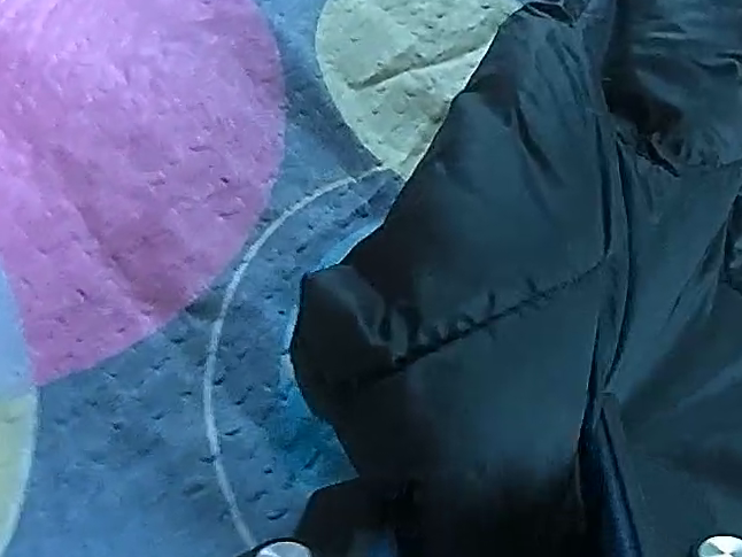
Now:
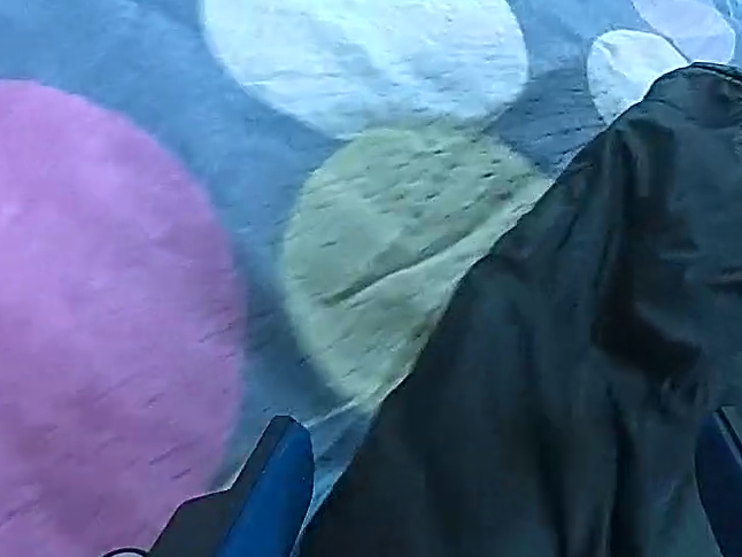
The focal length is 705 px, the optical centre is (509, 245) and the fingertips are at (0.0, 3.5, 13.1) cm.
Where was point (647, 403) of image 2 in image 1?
[639, 148]
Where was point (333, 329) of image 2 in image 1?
[364, 106]
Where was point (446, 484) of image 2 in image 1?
[490, 199]
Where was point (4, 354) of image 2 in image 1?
[51, 103]
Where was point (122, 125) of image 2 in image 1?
out of view
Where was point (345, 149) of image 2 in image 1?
out of view
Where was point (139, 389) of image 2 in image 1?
[186, 139]
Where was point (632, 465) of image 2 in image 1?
[631, 190]
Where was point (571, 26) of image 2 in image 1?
out of view
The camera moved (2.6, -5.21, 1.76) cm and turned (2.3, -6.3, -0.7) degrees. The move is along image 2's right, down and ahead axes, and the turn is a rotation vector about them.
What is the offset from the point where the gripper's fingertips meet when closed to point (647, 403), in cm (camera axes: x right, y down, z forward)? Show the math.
Same point in image 1: (639, 148)
Lens distortion: small
Without the rotation = (639, 148) rotated by (-2.3, 6.3, 0.7) degrees = (721, 177)
Disparity in y = 177 − 403 = -226 px
Pixels from centre = 177 − 245 = -68 px
Depth = (focal length × move down − pixels from centre × move ahead) ÷ disparity = (705 × (-5.21) − (-68) × 1.76) ÷ (-226) = (-3673.05 − (-119.68)) ÷ (-226) = -3553.37 ÷ (-226) = 15.7 cm
Right of the camera ≈ 3.2 cm
Down from the camera ≈ 3.7 cm
Offset = (right, down, depth) − fingertips = (3.2, 3.7, 15.7) − (0.0, 3.5, 13.1) = (3.2, 0.2, 2.6) cm
Between the fingers? no
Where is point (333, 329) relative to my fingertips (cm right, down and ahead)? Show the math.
Same point in image 1: (364, 106)
Lens distortion: small
Without the rotation = (364, 106) rotated by (-2.3, 6.3, 0.7) degrees = (446, 136)
Disparity in y = 136 − 329 = -193 px
Pixels from centre = 136 − 245 = -109 px
Depth = (focal length × move down − pixels from centre × move ahead) ÷ disparity = (705 × (-5.21) − (-109) × 1.76) ÷ (-193) = (-3673.05 − (-191.84)) ÷ (-193) = -3481.21 ÷ (-193) = 18.0 cm
Right of the camera = (x − centre x) × depth ÷ focal length = (333 − 509) × 18.0 ÷ 705 = -4.5 cm
Down from the camera = (y − centre y) × depth ÷ focal length = (329 − 245) × 18.0 ÷ 705 = 2.1 cm
Offset = (right, down, depth) − fingertips = (-4.5, 2.1, 18.0) − (0.0, 3.5, 13.1) = (-4.5, -1.4, 4.9) cm
Between the fingers? no
